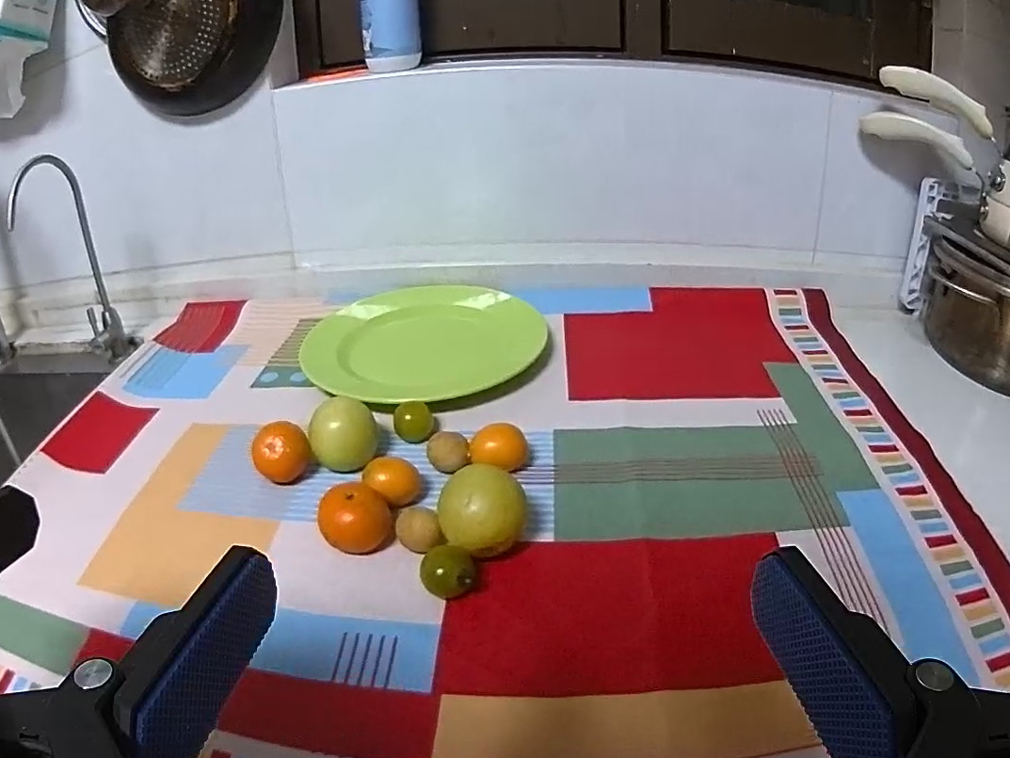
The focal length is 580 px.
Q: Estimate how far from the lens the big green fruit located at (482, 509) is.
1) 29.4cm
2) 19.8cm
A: 1
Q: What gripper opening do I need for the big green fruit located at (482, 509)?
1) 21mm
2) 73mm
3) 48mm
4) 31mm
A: 3
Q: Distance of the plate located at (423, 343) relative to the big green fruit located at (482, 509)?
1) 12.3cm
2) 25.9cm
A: 2
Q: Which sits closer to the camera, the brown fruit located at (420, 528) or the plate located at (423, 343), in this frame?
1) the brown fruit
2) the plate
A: 1
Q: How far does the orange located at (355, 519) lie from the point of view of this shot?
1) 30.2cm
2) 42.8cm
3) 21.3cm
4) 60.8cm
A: 1
